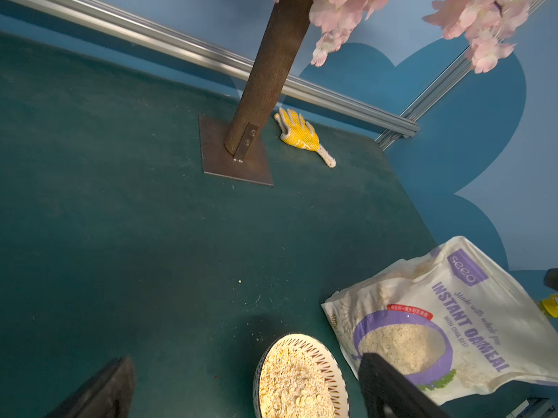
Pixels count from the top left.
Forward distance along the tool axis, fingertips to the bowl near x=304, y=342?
12.9 centimeters or so.

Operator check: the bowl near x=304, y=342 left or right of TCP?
From what I can see, right.

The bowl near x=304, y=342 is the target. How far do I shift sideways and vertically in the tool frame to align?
It's 6.8 centimeters to the right and 15.4 centimeters down.

